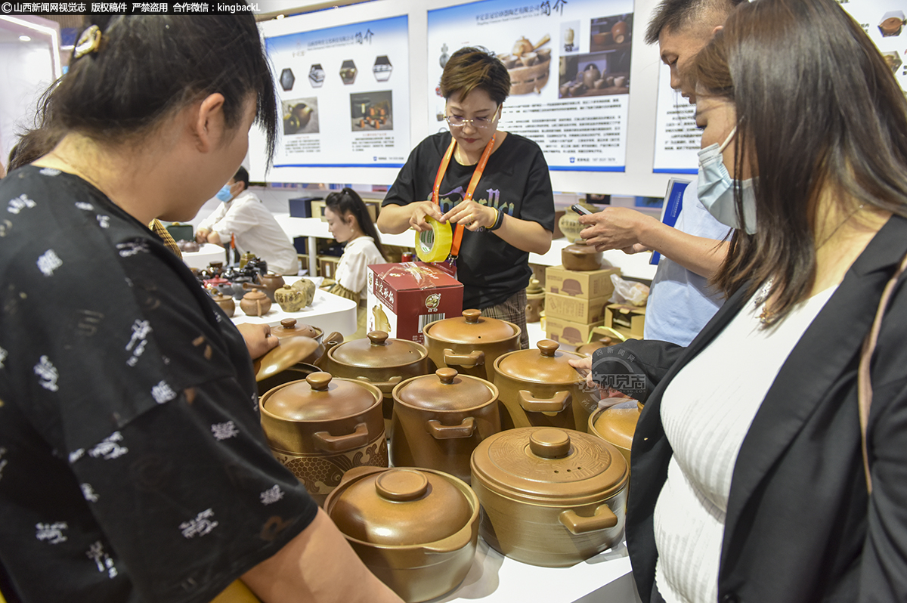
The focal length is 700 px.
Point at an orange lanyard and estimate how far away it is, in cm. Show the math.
Location: (468, 190)
Edge pixels: (450, 254), (494, 134)
Size in the image = sqrt((494 - 450)**2 + (254 - 134)**2) = 128 px
Physical size ~ 34.6 cm
Distance from the camera = focal length * physical size / size in the image = 700 * 34.6 / 128 = 189.2 cm
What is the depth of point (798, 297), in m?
0.873
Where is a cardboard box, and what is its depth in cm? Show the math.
Location: (410, 298)
Edge pixels: (368, 302), (462, 293)
Size in the image = sqrt((462 - 368)**2 + (302 - 293)**2) = 94 px
Physical size ~ 21.9 cm
Distance from the camera = focal length * physical size / size in the image = 700 * 21.9 / 94 = 163.1 cm
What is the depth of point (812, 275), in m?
0.865
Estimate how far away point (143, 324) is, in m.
0.682
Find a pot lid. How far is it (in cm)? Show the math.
Location: (549, 465)
Edge pixels: (472, 459), (627, 472)
Size in the image = sqrt((627 - 472)**2 + (472 - 459)**2) = 156 px
Physical size ~ 23.7 cm
Distance from the camera = focal length * physical size / size in the image = 700 * 23.7 / 156 = 106.3 cm
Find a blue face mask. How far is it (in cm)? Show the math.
Location: (724, 189)
Edge pixels: (706, 146), (747, 233)
Size in the image = sqrt((747 - 706)**2 + (233 - 146)**2) = 96 px
Physical size ~ 15.3 cm
Distance from the camera = focal length * physical size / size in the image = 700 * 15.3 / 96 = 111.6 cm
